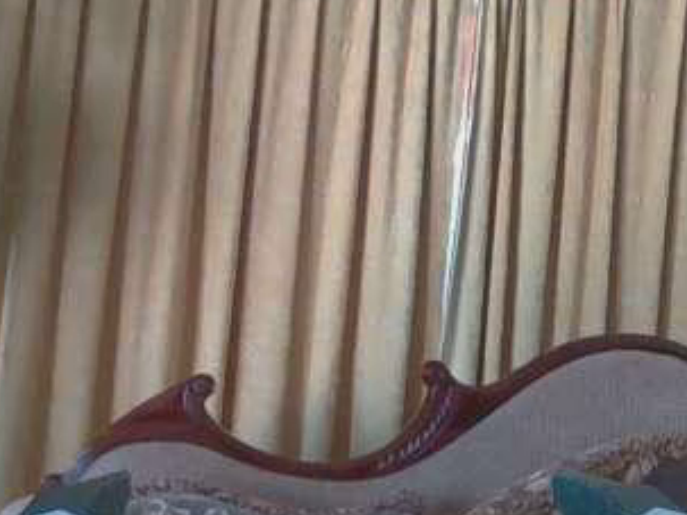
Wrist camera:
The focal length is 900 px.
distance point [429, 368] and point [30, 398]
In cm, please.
about 121.1cm
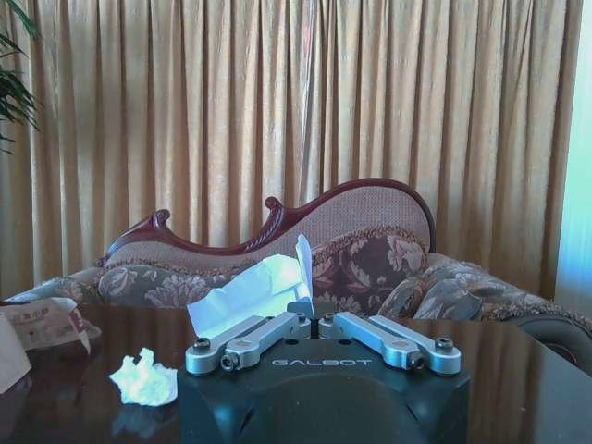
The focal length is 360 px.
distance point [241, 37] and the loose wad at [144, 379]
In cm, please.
about 232.2cm
